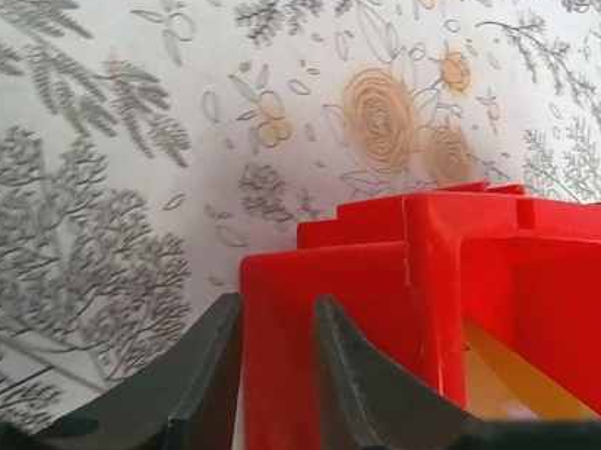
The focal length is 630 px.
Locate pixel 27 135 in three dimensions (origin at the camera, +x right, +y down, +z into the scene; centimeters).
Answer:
(-6.6, -2.2, 15.0)

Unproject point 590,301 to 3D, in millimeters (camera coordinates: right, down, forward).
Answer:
(114, 30, 248)

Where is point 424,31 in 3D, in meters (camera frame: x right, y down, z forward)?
(0.050, -0.078, 0.255)

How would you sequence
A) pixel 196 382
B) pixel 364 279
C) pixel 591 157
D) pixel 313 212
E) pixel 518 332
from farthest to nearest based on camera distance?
pixel 591 157, pixel 518 332, pixel 313 212, pixel 364 279, pixel 196 382

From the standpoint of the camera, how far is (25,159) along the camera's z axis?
0.149 meters

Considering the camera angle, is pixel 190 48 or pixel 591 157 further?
pixel 591 157

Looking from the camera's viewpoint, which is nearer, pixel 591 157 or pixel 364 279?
pixel 364 279

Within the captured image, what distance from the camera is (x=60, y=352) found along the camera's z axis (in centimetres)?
15.0

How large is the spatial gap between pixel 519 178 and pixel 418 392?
224 millimetres

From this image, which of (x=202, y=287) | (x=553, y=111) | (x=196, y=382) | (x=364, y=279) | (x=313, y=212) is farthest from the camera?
(x=553, y=111)

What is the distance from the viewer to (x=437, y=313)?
0.123 m

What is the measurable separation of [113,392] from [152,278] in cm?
8.1

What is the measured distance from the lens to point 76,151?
15.7 cm

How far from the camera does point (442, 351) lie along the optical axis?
0.405ft

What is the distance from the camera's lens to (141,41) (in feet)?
0.564

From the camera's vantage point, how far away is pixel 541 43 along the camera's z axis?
1.039 ft

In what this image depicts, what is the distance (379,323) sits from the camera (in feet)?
0.458

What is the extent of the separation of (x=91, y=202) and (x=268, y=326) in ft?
0.184

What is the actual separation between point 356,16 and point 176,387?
6.93 inches

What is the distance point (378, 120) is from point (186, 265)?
9.6 cm

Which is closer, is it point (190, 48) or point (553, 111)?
point (190, 48)

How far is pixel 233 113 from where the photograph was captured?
0.622ft
